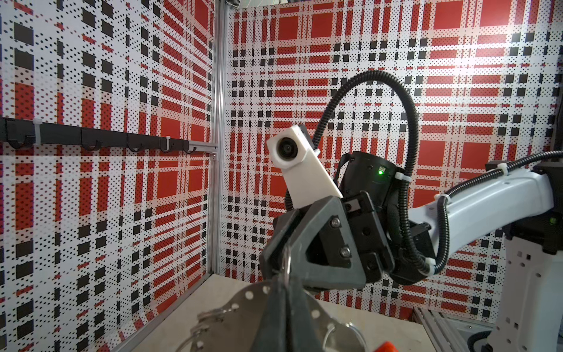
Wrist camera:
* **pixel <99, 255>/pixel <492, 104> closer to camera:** Pixel <99, 255>
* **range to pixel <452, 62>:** 578 mm
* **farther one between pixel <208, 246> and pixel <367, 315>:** Pixel <208, 246>
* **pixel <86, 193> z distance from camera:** 393 mm
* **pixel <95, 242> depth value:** 422 mm
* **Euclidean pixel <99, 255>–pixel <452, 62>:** 1020 mm
